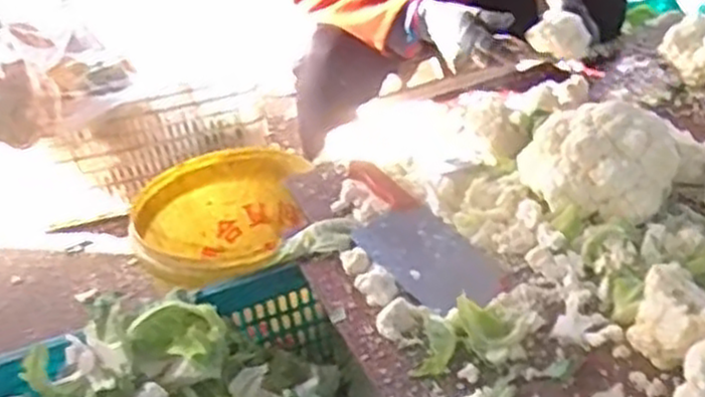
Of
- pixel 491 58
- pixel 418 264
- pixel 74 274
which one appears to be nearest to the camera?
pixel 418 264

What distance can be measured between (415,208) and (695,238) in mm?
308

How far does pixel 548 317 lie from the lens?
0.77m

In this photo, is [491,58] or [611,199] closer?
[611,199]

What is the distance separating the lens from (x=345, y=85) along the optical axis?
129.4 centimetres

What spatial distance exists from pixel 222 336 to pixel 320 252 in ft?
0.49

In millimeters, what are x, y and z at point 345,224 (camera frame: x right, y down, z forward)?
(-7, 30, 918)

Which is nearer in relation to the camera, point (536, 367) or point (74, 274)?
point (536, 367)

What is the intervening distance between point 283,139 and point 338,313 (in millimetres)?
961

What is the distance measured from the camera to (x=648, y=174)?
2.661 feet

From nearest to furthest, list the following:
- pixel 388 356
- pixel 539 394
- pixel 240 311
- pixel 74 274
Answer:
1. pixel 539 394
2. pixel 388 356
3. pixel 240 311
4. pixel 74 274

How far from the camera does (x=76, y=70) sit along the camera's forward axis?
145.3cm

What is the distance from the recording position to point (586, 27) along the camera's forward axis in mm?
1130

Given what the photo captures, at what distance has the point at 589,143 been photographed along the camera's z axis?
0.82 meters

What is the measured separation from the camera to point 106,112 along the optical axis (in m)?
1.49

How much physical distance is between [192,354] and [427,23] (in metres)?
0.57

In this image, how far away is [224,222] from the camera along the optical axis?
128.5 centimetres

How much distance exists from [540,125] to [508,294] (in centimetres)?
23.5

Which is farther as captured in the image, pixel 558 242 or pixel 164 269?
pixel 164 269

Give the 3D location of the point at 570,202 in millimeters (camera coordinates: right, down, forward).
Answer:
(231, 4, 834)

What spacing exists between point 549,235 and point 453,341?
0.571ft

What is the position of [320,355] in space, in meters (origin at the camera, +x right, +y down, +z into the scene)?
(-0.043, 0.214, 1.092)

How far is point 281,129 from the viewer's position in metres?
1.81
